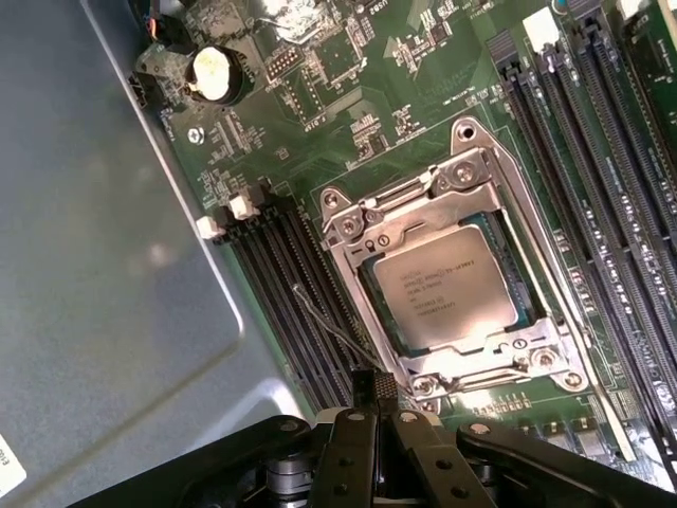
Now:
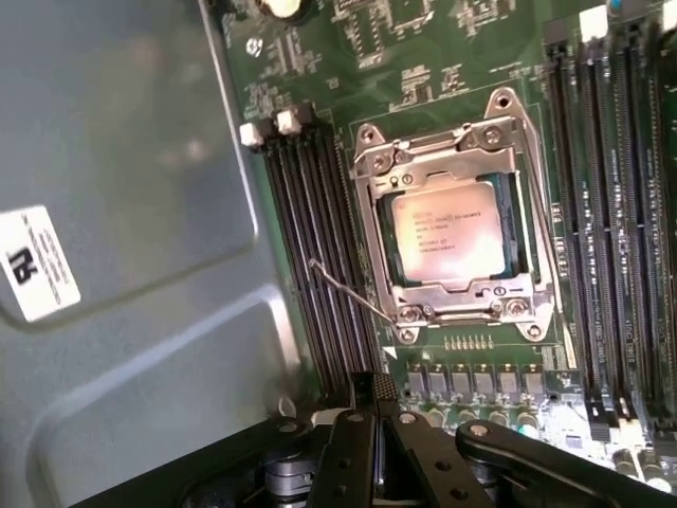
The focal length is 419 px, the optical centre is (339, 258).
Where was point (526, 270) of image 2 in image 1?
[543, 314]
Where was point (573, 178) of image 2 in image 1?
[569, 199]
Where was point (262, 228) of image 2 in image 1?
[247, 319]
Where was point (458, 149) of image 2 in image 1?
[431, 196]
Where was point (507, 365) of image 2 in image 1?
[552, 424]
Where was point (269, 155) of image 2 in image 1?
[235, 242]
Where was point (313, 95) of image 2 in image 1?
[266, 170]
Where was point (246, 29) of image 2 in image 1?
[185, 119]
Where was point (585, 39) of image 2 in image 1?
[538, 48]
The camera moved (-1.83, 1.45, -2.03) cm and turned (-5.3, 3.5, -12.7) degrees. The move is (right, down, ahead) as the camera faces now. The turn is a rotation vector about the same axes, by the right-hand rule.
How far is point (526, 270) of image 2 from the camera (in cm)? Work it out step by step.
Same point in image 1: (543, 314)
Lens distortion: small
Without the rotation = (543, 314) rotated by (5.3, -3.5, 12.7) degrees = (498, 313)
Shift in y = 313 - 270 = 43 px
Pixels from centre = 313 - 258 = 55 px
Depth = (focal length * move down - pixels from centre * move ahead) / shift = (419 * 1.45 - 55 * (-2.03)) / 43 = (607.55 - (-111.65)) / 43 = 719.2 / 43 = 16.7 cm
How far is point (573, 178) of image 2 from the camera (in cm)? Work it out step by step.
Same point in image 1: (569, 199)
Lens distortion: small
Without the rotation = (569, 199) rotated by (5.3, -3.5, 12.7) degrees = (551, 210)
Shift in y = 210 - 178 = 32 px
Pixels from centre = 210 - 258 = -48 px
Depth = (focal length * move down - pixels from centre * move ahead) / shift = (419 * 1.45 - (-48) * (-2.03)) / 32 = (607.55 - 97.44) / 32 = 510.11 / 32 = 15.9 cm
